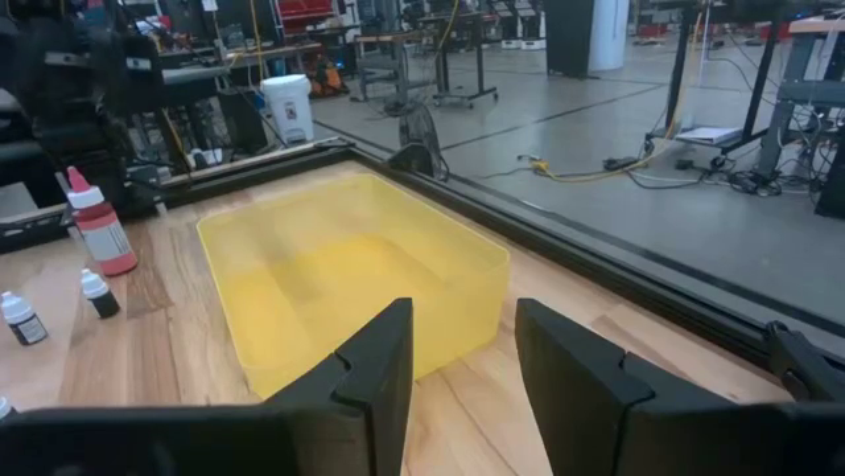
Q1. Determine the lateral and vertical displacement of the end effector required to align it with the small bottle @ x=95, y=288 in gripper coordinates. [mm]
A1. It's 310 mm to the left and 121 mm down.

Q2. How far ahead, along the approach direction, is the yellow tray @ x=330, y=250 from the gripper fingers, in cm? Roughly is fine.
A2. I'd say 34 cm.

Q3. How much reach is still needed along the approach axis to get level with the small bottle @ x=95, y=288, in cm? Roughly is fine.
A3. 25 cm along the approach axis.

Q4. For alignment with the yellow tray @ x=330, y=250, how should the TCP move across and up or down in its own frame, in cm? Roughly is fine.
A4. The sideways and vertical offset from the gripper's axis to the yellow tray @ x=330, y=250 is 11 cm to the left and 12 cm down.

